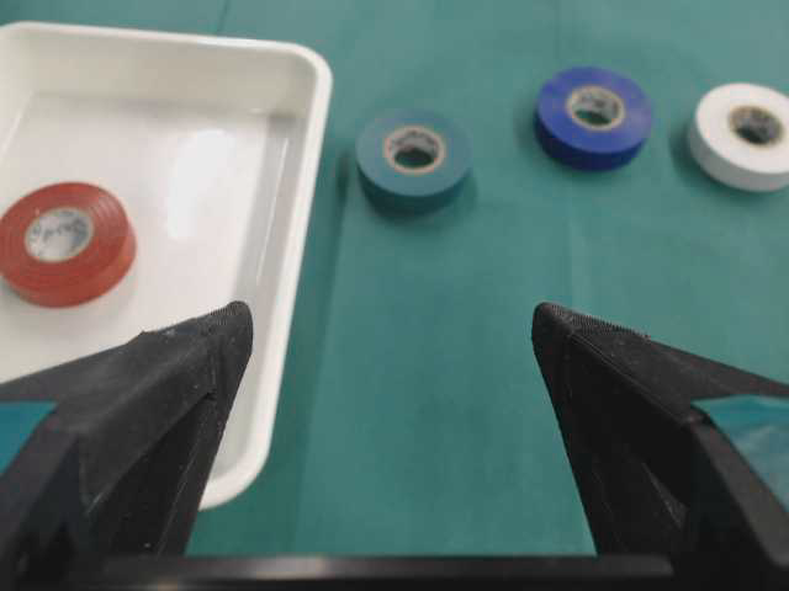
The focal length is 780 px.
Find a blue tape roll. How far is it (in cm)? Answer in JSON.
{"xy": [593, 117], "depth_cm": 51.4}
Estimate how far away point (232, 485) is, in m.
0.352
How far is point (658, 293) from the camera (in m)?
0.455
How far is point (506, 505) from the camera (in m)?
0.389
